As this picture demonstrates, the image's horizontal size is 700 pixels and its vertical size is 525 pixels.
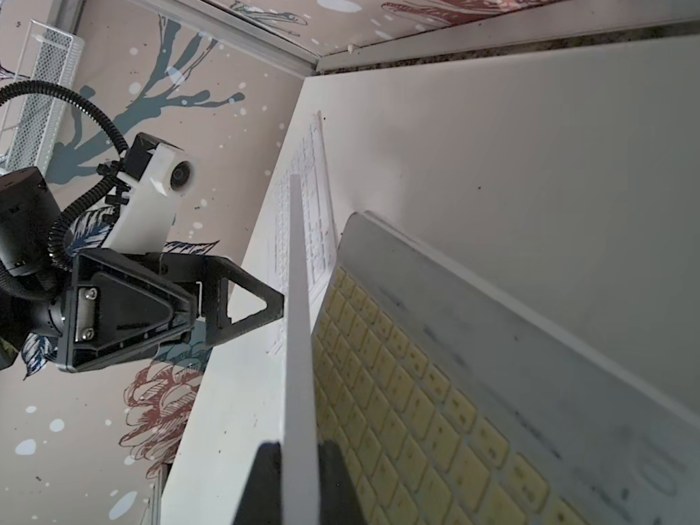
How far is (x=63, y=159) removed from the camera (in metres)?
0.659

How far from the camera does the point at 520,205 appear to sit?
0.240m

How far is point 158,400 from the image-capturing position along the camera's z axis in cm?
83.5

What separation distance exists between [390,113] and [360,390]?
231 millimetres

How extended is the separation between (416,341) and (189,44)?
2.084ft

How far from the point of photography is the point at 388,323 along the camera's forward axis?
0.782 feet

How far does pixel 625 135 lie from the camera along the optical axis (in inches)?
7.78

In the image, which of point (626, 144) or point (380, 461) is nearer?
point (626, 144)

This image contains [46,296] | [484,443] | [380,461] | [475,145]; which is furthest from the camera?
[46,296]

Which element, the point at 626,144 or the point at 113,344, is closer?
the point at 626,144

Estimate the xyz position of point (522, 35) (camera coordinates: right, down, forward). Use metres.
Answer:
(0.108, -0.135, 0.291)

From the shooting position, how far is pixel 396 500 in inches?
8.15

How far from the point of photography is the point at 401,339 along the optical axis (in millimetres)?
226

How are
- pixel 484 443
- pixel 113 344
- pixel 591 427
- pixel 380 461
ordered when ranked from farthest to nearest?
1. pixel 113 344
2. pixel 380 461
3. pixel 484 443
4. pixel 591 427

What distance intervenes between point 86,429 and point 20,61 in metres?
0.585

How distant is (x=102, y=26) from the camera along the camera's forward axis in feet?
2.023

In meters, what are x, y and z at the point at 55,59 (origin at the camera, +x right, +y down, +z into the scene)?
(-0.410, -0.263, 0.572)

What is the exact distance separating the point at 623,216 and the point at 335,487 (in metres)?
0.162

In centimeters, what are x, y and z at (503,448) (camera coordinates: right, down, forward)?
(4.8, 5.4, 16.3)

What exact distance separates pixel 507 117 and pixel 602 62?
54 millimetres

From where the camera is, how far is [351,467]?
0.242 meters

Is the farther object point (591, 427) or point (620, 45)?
point (620, 45)

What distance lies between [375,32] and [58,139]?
508mm
